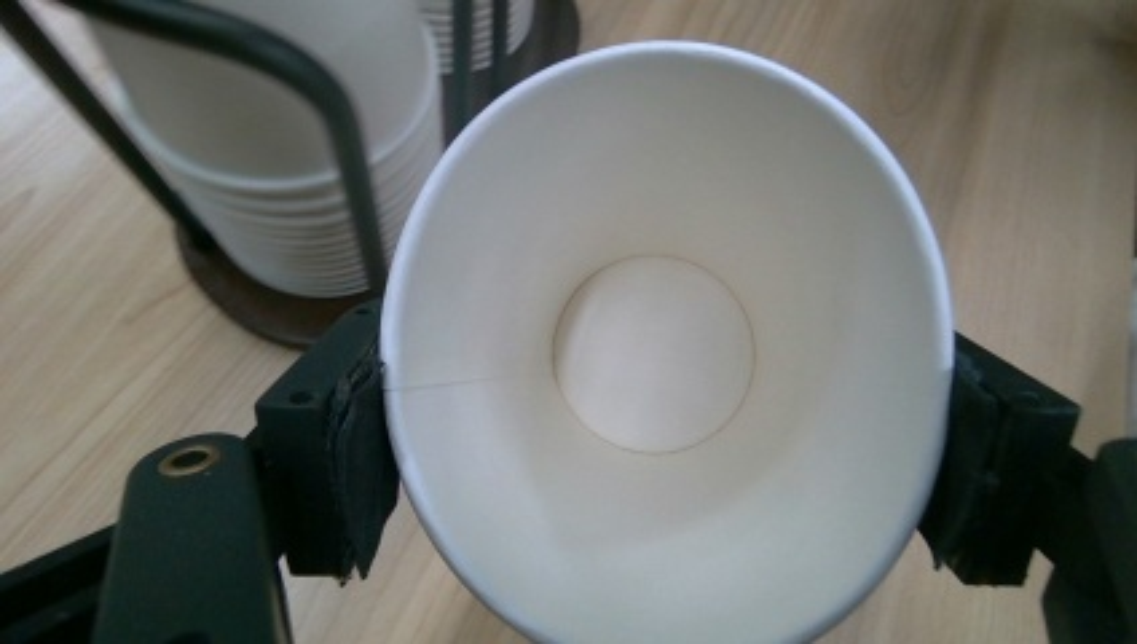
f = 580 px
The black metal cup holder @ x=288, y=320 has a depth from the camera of 186 millimeters.
